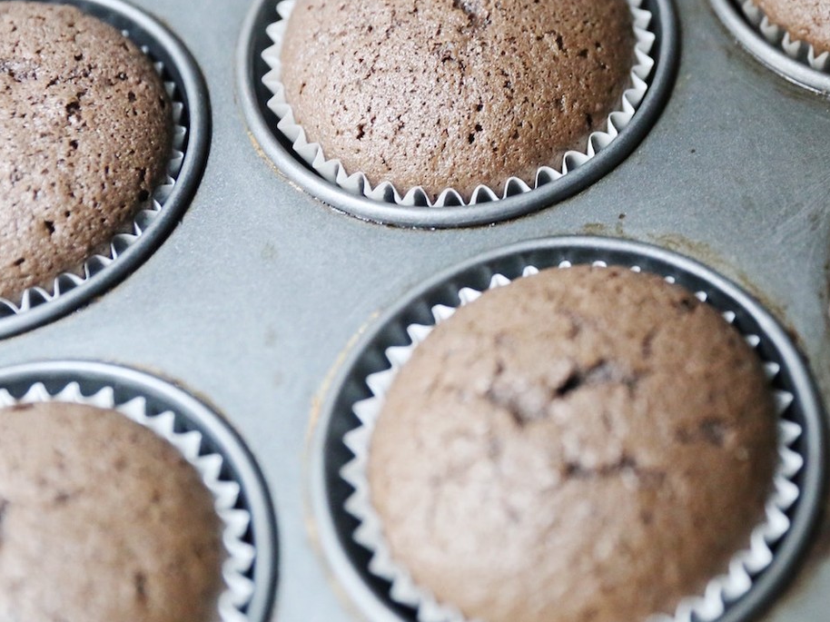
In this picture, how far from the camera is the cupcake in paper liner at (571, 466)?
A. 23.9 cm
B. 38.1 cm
A. 23.9 cm
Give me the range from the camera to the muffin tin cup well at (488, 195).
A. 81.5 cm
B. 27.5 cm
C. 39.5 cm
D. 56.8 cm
B. 27.5 cm
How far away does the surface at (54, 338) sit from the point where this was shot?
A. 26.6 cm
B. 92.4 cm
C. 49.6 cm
A. 26.6 cm
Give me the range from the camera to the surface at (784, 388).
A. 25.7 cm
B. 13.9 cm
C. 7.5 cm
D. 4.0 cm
A. 25.7 cm
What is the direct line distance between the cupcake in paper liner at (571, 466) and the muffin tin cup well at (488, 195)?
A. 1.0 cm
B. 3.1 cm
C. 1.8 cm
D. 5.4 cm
D. 5.4 cm
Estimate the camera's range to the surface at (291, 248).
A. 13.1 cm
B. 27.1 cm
B. 27.1 cm
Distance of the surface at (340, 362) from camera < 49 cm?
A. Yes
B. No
A. Yes
